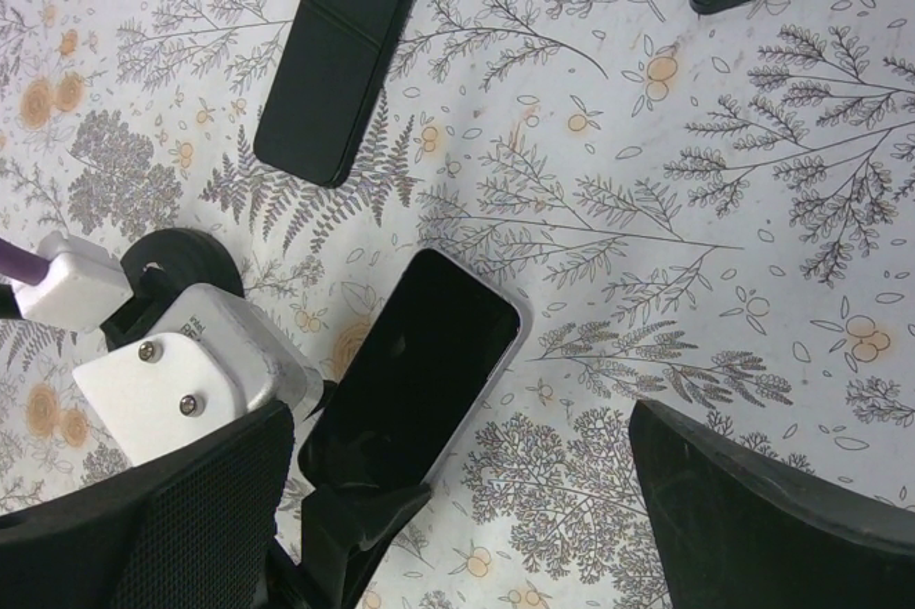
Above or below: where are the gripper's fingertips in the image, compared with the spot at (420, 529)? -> above
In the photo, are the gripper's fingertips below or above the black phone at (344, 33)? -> below
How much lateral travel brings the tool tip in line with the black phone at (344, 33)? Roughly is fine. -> left: 67 mm
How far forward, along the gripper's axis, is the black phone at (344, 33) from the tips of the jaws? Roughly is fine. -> 259 mm
